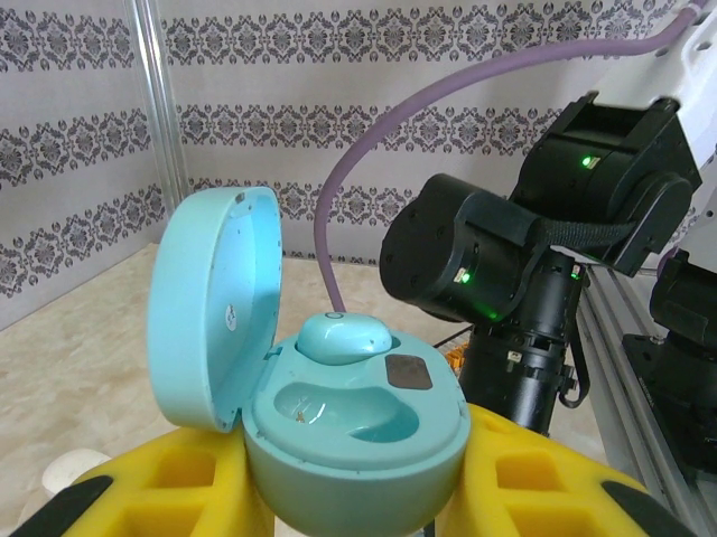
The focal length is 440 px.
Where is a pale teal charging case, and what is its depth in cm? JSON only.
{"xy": [352, 411], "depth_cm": 8.1}
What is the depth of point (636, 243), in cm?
22.3
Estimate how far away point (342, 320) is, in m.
0.097
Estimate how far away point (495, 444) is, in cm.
7.1
